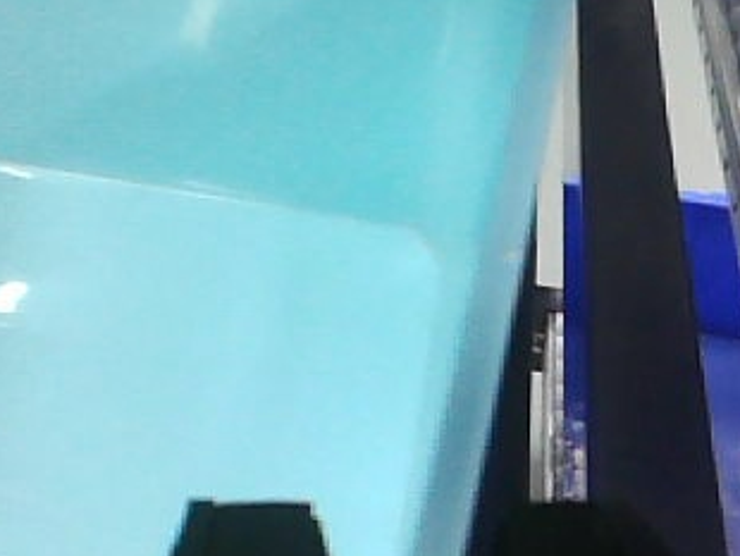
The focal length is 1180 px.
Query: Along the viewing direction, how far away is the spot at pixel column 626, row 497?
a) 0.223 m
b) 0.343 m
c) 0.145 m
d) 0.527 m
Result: b) 0.343 m
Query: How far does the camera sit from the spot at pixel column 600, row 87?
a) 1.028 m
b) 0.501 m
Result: b) 0.501 m
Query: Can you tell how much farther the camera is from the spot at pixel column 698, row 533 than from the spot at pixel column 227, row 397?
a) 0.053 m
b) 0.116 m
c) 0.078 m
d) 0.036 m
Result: b) 0.116 m
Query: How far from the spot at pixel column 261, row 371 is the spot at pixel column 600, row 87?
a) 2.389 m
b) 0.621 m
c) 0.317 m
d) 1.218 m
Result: c) 0.317 m
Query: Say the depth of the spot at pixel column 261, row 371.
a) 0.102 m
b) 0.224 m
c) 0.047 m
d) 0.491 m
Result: b) 0.224 m
